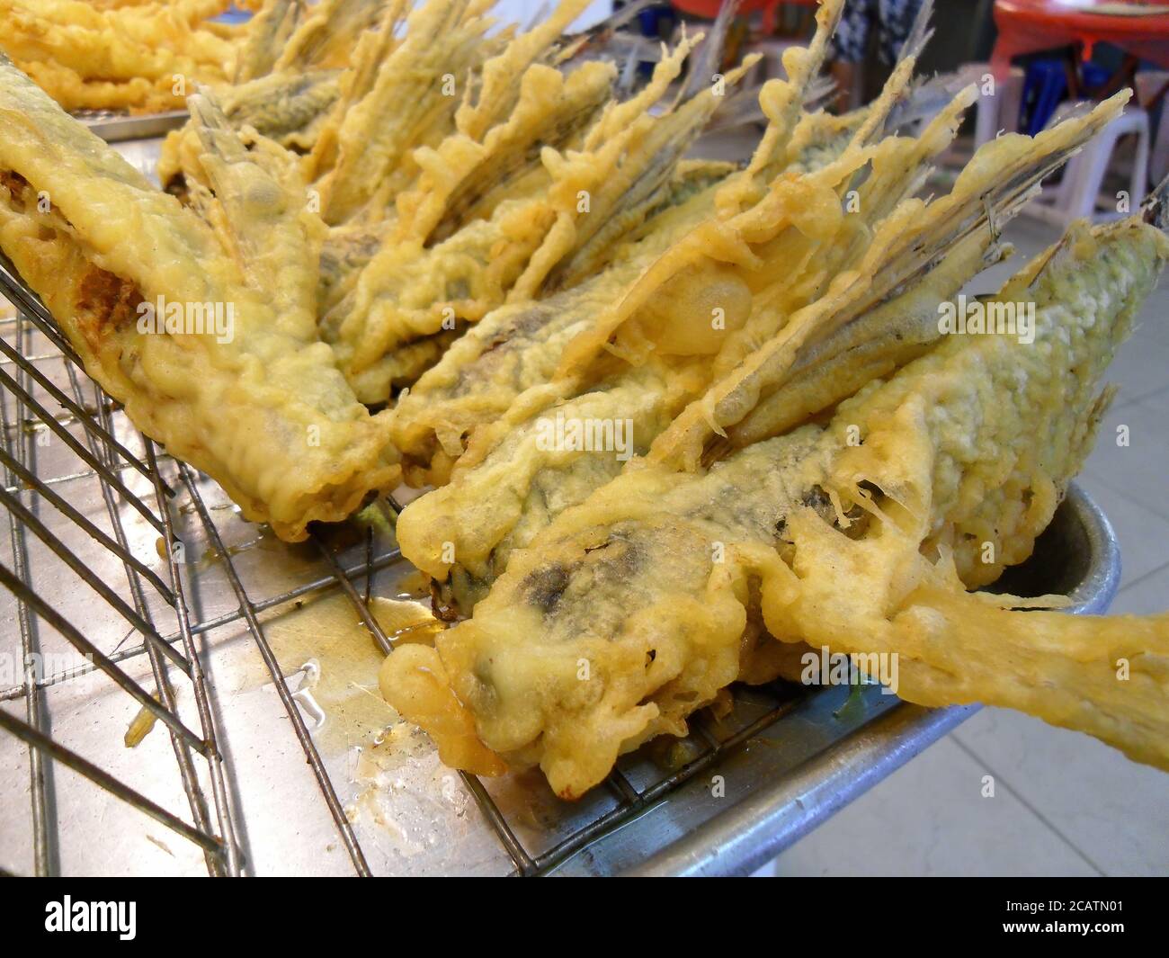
true width of the white plastic stool @ (x=1094, y=172) ... 0.33 m.
the white plastic stool @ (x=1094, y=172) distance to camera ... 2.38 m.
